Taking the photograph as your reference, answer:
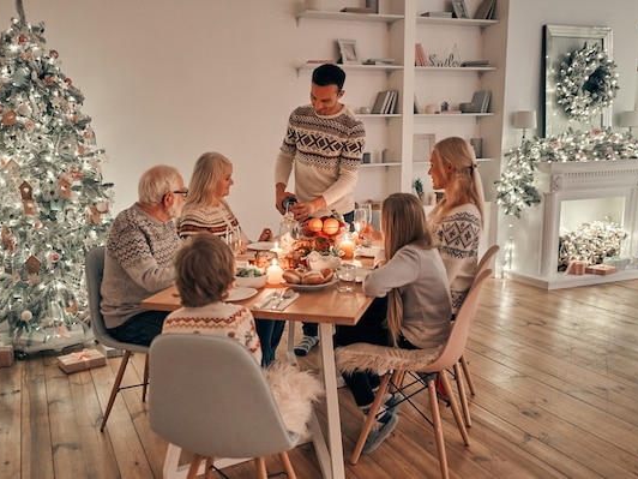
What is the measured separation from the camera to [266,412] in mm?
1568

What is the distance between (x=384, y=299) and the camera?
9.28ft

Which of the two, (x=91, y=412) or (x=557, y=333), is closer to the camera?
(x=91, y=412)

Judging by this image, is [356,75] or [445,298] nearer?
[445,298]

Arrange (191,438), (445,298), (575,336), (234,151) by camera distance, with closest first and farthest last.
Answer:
(191,438) → (445,298) → (575,336) → (234,151)

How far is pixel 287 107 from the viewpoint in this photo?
4.77 metres

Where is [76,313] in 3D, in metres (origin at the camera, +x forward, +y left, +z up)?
(3.60, 1.56, -0.48)

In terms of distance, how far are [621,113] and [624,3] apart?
3.49 ft

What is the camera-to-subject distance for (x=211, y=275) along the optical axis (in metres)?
1.61

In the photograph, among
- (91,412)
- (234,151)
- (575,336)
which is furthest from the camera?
(234,151)

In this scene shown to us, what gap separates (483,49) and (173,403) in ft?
16.3

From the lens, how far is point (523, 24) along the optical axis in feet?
17.4

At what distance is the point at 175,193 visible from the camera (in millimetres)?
2569

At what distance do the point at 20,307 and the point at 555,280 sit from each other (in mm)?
4277

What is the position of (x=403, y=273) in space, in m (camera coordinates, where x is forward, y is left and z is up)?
(2.16, -0.32, -0.13)

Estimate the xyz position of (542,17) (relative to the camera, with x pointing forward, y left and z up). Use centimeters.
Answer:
(536, -207, 206)

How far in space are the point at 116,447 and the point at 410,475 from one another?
4.21 feet

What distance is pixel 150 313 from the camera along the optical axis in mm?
2542

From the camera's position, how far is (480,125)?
18.6ft

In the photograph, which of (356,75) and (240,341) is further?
(356,75)

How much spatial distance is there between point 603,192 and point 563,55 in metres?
1.34

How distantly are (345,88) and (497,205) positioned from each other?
1.84 m

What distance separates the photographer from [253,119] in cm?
468
